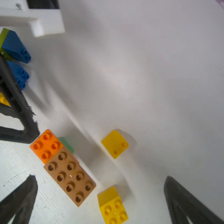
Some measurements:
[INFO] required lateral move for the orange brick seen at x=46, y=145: Left
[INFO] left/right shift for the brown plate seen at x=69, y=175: Left by 3.6 cm
